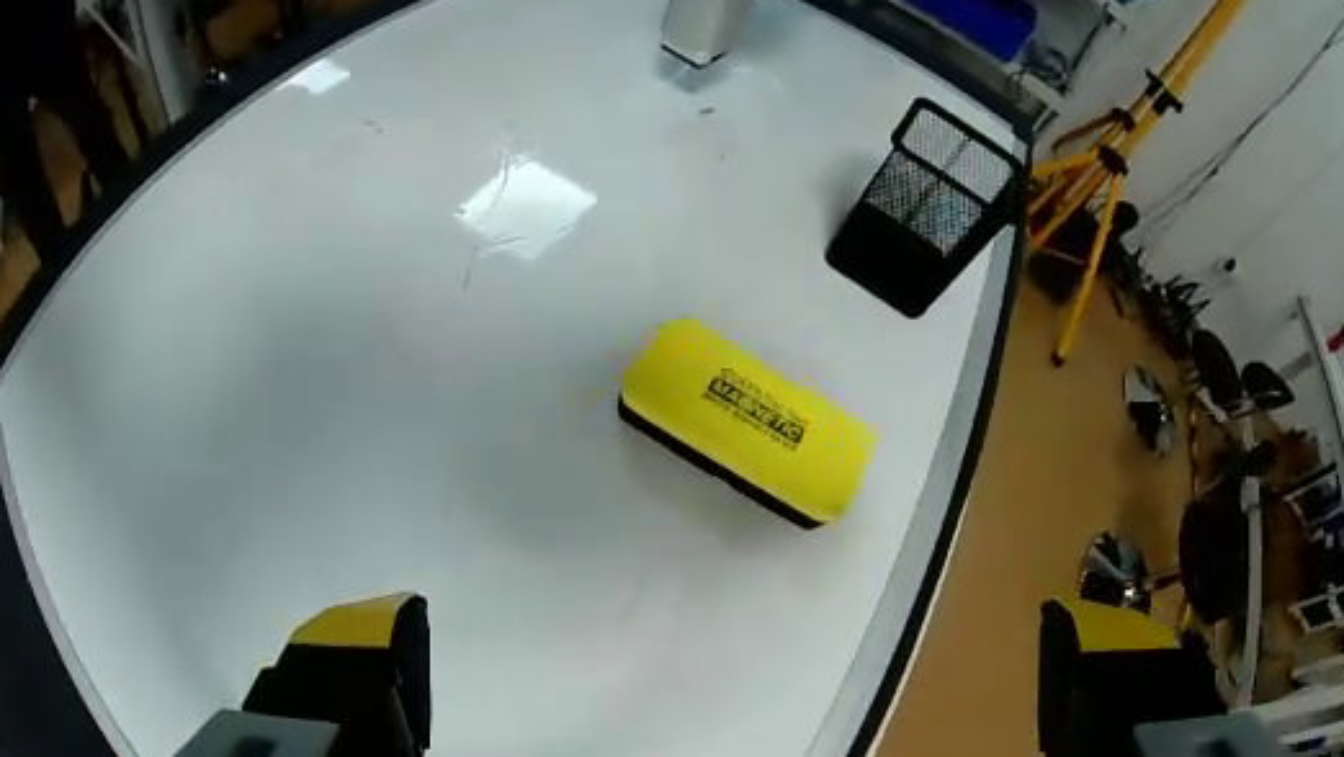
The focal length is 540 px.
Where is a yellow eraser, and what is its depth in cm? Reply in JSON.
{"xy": [701, 397], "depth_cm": 22.7}
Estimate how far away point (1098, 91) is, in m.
1.575
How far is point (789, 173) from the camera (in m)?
0.360
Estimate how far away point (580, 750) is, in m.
0.167
